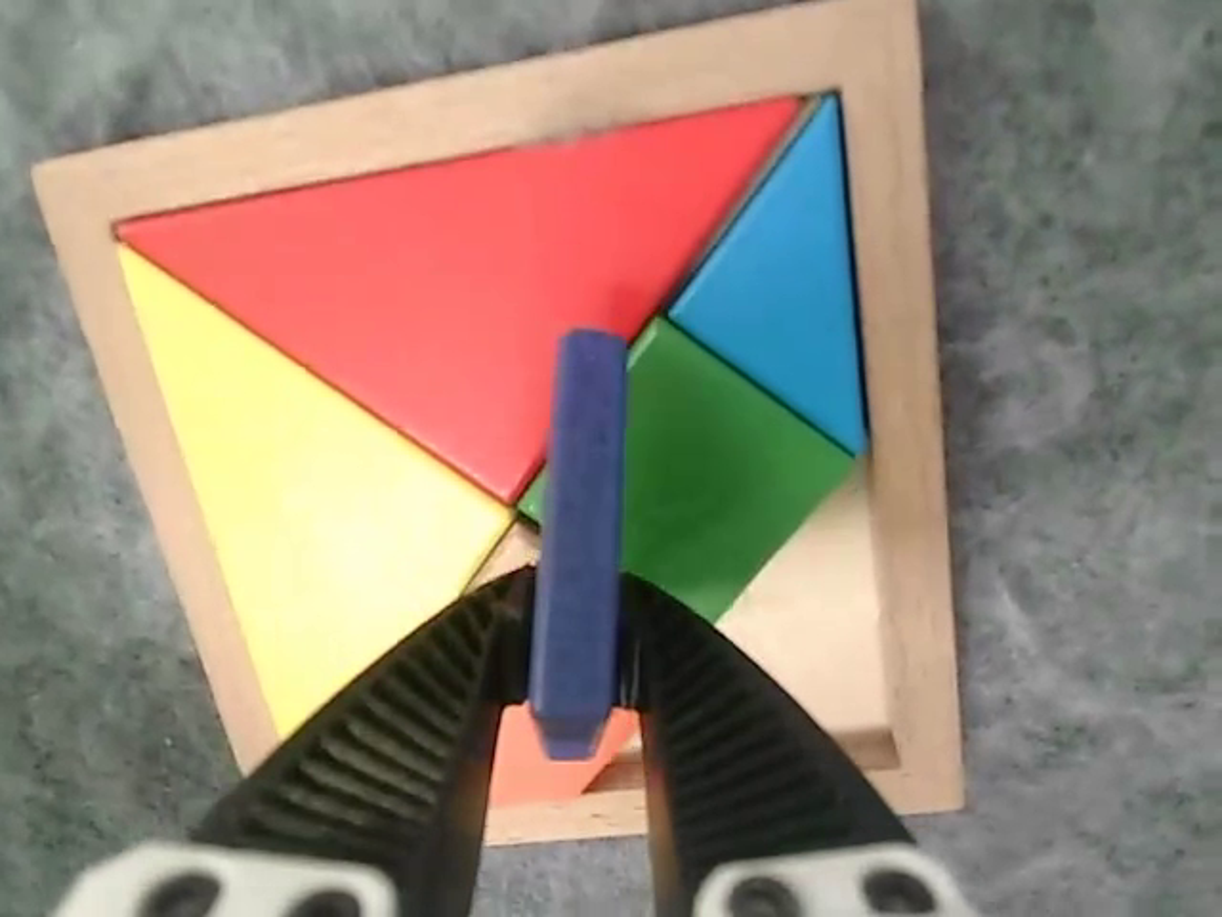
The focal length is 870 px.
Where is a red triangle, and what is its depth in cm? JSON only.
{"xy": [461, 287], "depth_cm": 12.3}
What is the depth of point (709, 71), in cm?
11.1
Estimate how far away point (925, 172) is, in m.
0.113
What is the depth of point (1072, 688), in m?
0.144
